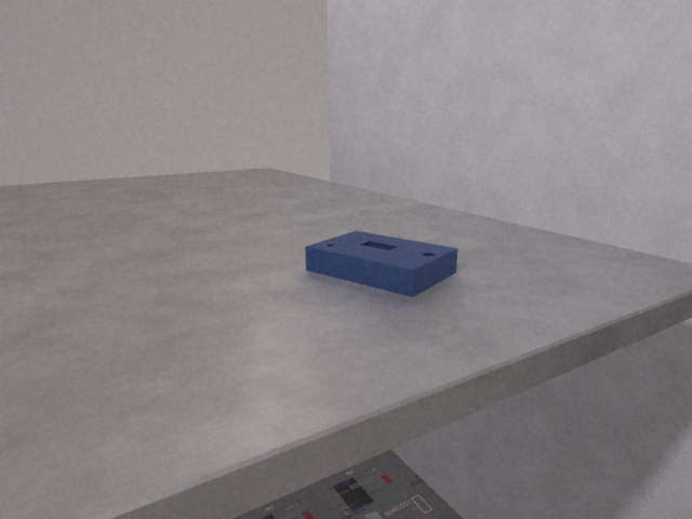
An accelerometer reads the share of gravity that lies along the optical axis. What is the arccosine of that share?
73°

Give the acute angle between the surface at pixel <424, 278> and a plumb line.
0°

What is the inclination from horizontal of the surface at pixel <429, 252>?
1°

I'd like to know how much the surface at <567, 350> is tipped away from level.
90°

